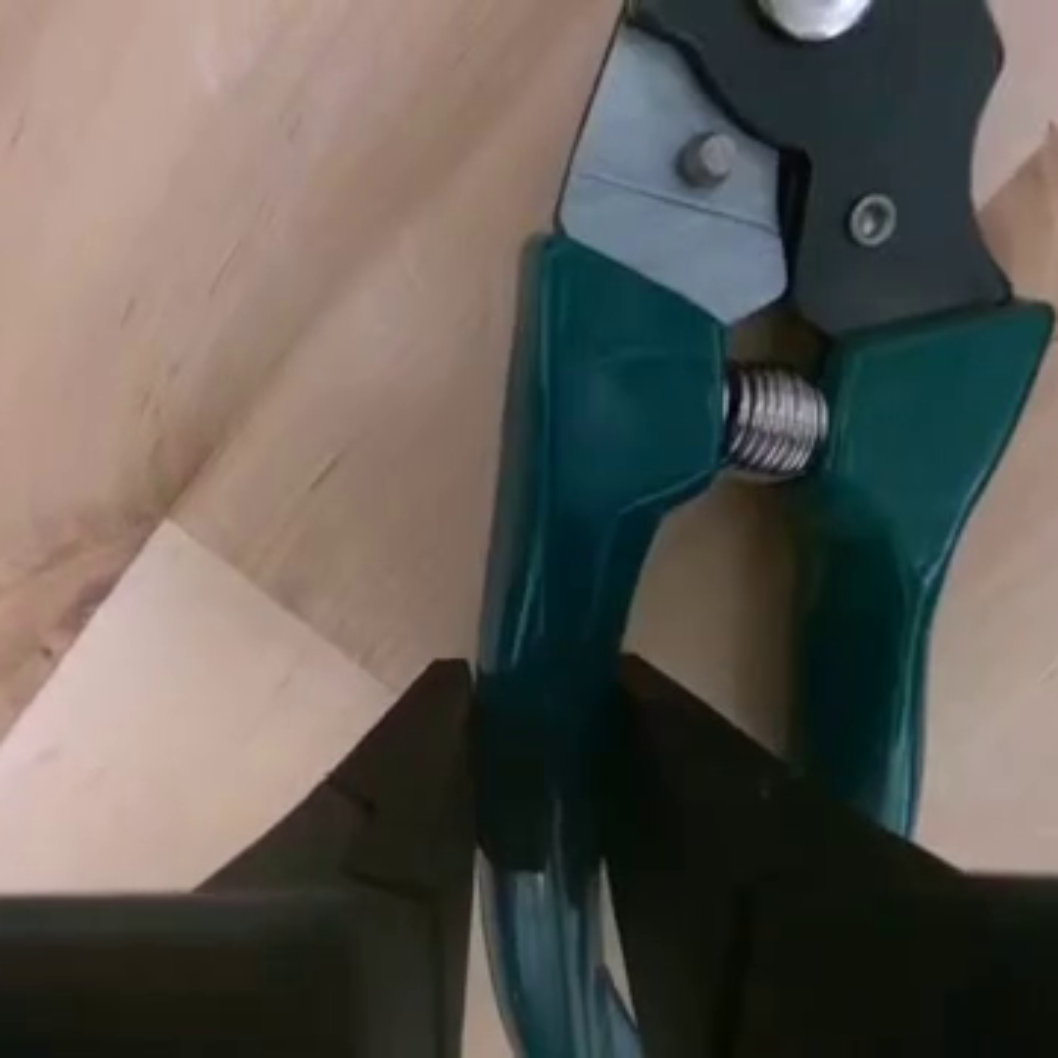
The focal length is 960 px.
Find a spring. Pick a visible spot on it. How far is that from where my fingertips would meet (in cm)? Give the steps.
Where the fingertips would meet: pixel (532, 698), depth ≈ 10.9 cm
Spring: pixel (774, 401), depth ≈ 8.8 cm
Ahead = object depth − fingertip depth = 8.8 − 10.9 = -2.1 cm
Right of the fingertips ≈ 2.0 cm
Down from the fingertips ≈ -3.1 cm
Straight-line distance = √(ahead² + right² + down²) = √((-2.1)² + 2.0² + (-3.1)²) = 4.2 cm
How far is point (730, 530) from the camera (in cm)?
10.6
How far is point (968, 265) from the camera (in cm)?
8.6
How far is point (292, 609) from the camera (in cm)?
11.5
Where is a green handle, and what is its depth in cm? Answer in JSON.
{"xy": [930, 380], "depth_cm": 8.8}
